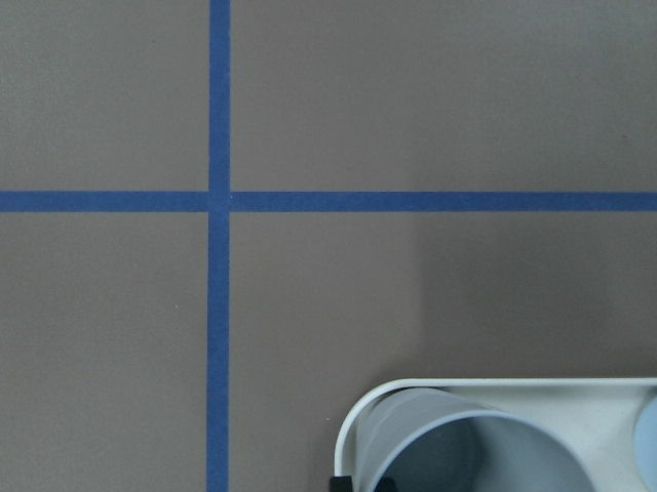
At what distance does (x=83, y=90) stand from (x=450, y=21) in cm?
18.3

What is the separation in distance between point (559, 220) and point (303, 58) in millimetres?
151

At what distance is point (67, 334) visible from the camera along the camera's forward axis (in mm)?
218

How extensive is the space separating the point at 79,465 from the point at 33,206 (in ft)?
0.396

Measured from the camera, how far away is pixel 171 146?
22.8 cm

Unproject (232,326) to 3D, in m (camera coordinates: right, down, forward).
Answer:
(-0.045, 0.036, 0.223)

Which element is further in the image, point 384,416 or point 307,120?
point 307,120

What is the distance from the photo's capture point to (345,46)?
0.237m

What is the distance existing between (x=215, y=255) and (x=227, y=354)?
0.152 feet

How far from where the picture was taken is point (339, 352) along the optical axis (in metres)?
0.226

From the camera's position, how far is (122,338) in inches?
8.65

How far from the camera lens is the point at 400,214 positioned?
9.17 inches

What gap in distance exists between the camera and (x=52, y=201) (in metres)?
0.222

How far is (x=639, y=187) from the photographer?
0.794ft

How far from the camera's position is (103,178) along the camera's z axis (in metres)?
0.224

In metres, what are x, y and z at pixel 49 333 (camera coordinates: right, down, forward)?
(-0.128, 0.039, 0.218)

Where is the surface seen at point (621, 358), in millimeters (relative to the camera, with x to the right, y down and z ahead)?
(144, 54, 235)

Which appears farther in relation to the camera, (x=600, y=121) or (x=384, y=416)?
(x=600, y=121)

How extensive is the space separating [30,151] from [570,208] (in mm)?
263

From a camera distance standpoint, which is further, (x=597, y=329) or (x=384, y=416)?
(x=597, y=329)

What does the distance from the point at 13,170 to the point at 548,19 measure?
27.4 cm
